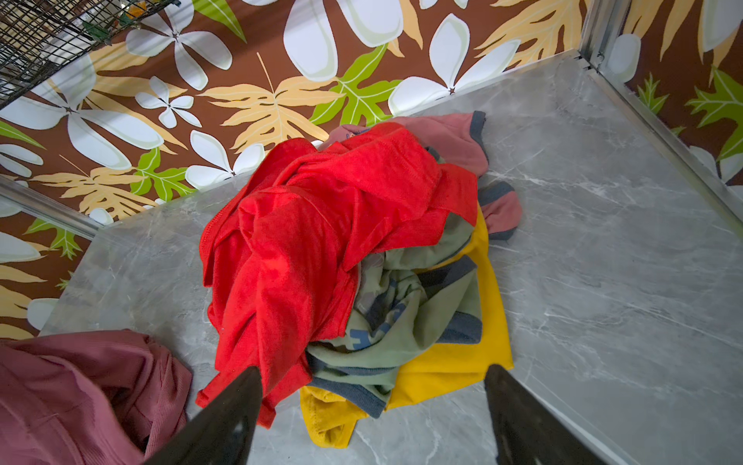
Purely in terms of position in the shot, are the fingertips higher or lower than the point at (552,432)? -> In the shot, the fingertips appear higher than the point at (552,432).
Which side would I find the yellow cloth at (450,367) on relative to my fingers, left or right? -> Confirmed: right.
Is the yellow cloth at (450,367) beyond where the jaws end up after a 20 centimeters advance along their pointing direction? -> No.
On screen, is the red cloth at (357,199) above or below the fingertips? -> In the camera image, the red cloth at (357,199) is above the fingertips.
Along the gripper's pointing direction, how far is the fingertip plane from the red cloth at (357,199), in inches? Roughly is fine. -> Around 6 inches to go.
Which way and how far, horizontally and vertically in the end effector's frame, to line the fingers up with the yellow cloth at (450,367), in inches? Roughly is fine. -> The gripper should go 3 inches right and 5 inches down.
